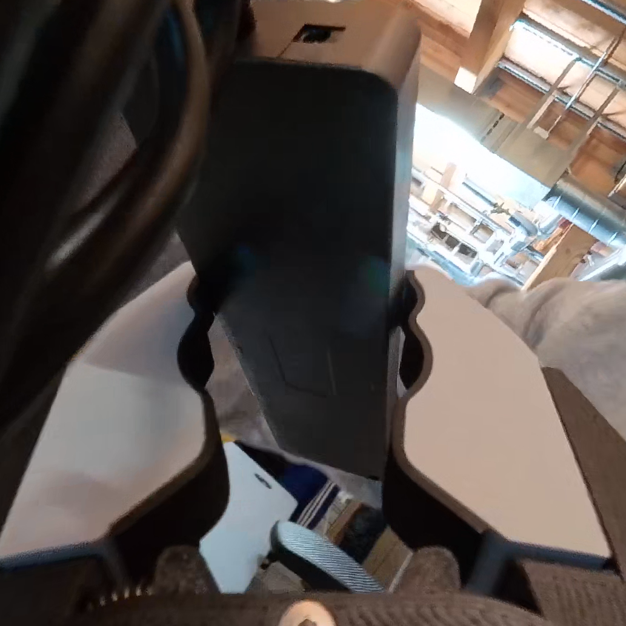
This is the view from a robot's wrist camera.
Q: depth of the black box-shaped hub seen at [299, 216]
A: 9.3 centimetres
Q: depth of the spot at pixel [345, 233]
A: 9.3 centimetres
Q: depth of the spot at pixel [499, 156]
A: 278.1 centimetres
